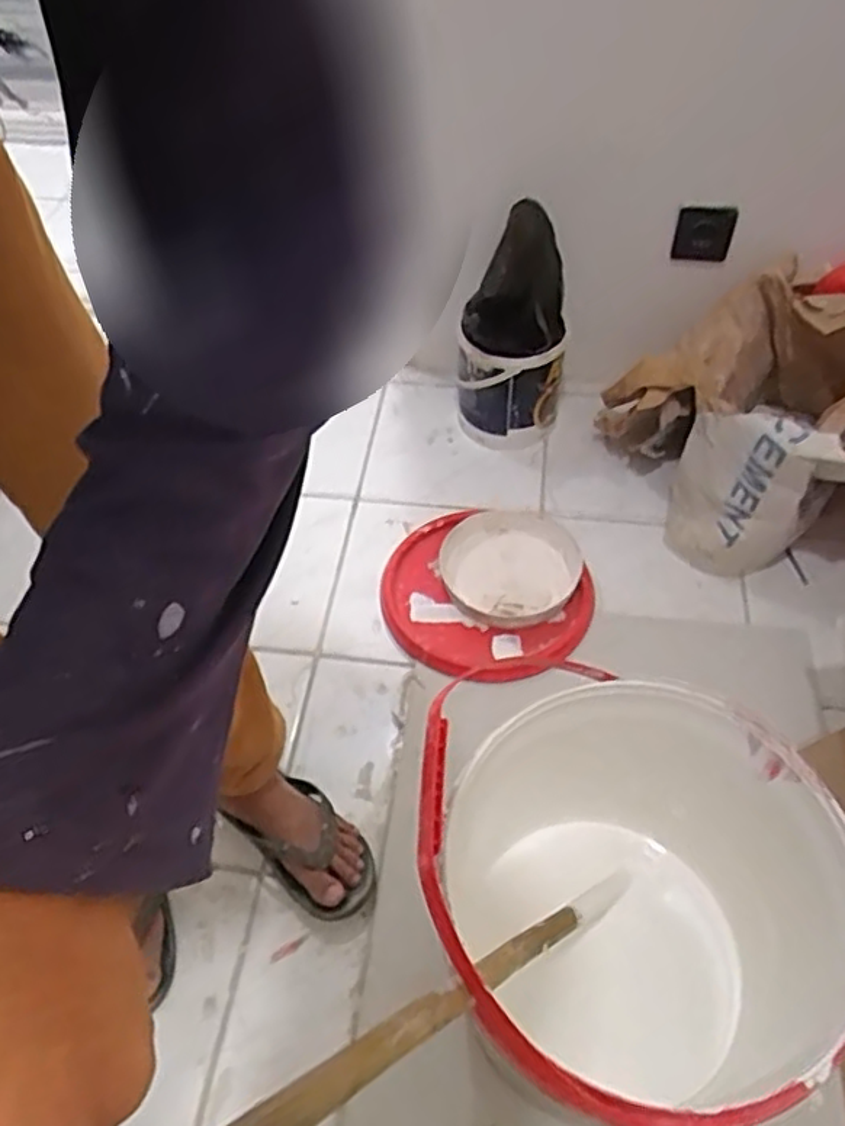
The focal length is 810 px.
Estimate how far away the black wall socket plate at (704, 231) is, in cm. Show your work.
Edge pixels: (673, 234), (734, 234)
True size: about 9.3 cm
Size in pixels = 734 - 673 = 61 px
Depth = focal length * true size / size in pixels = 810 * 9.3 / 61 = 123.5 cm
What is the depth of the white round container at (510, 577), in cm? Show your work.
Edge pixels: (437, 569), (583, 569)
True size: about 22.5 cm
Size in pixels = 583 - 437 = 146 px
Depth = focal length * true size / size in pixels = 810 * 22.5 / 146 = 124.8 cm
